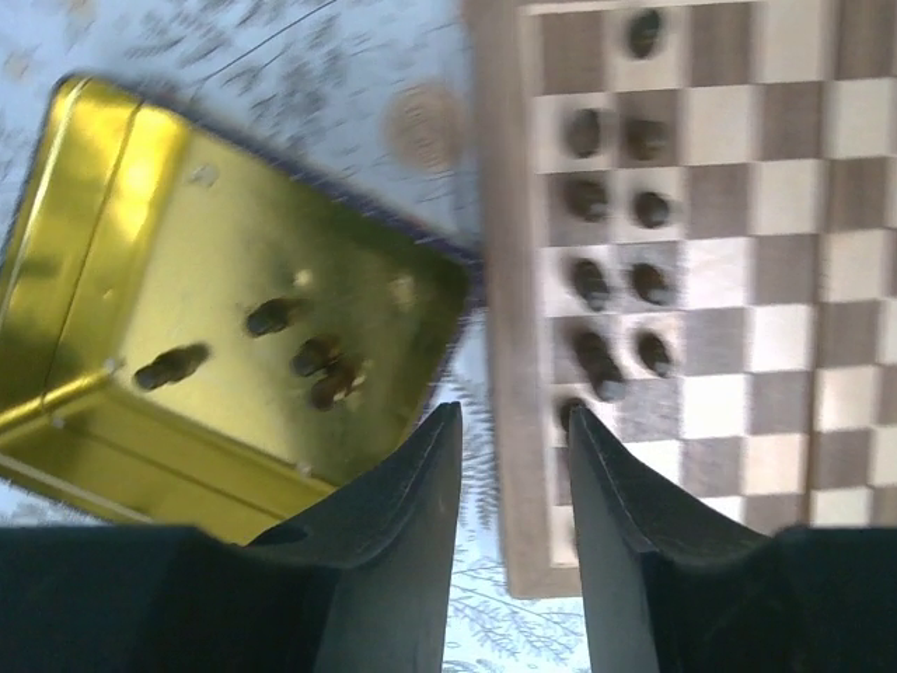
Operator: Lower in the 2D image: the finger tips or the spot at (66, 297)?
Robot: In the 2D image, the finger tips appear lower than the spot at (66, 297).
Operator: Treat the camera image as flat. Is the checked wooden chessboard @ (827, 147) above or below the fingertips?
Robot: The checked wooden chessboard @ (827, 147) appears above the fingertips in the camera image.
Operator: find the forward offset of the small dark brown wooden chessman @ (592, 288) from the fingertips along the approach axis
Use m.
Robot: The small dark brown wooden chessman @ (592, 288) is 0.103 m ahead.
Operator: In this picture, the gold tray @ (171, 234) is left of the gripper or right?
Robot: Left!
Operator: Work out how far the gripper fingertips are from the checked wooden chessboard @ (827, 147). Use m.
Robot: It's 0.190 m.
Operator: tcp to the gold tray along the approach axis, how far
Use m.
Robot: Around 0.132 m to go.
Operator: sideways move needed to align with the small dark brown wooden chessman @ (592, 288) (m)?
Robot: Something like 0.030 m right.
